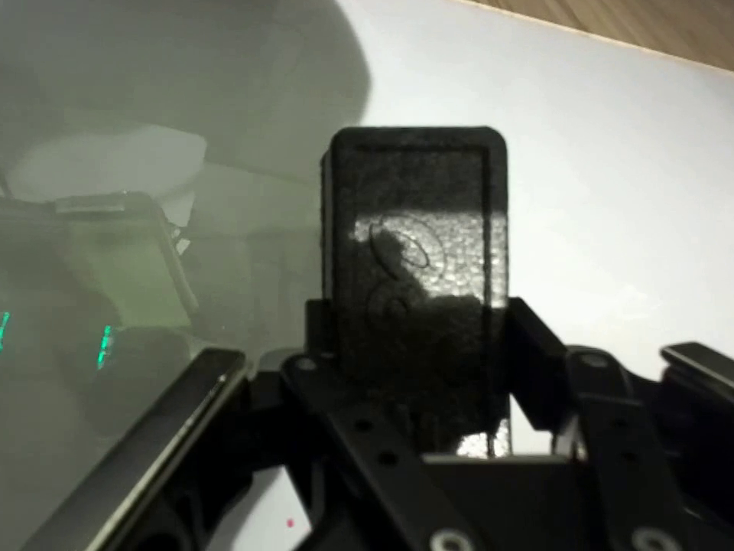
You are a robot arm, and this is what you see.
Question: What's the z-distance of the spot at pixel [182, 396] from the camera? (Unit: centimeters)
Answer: Looks like 10.7 cm.

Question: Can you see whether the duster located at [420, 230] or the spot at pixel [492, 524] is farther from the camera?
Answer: That would be the duster located at [420, 230].

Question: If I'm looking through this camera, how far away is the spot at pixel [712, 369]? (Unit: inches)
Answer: It's 4.9 in away.

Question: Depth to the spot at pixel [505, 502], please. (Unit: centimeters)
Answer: It's roughly 8.8 cm from the lens.

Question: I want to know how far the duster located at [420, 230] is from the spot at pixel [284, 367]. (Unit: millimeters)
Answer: Roughly 59 mm in a straight line.

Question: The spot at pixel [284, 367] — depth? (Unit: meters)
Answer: 0.122 m, roughly.

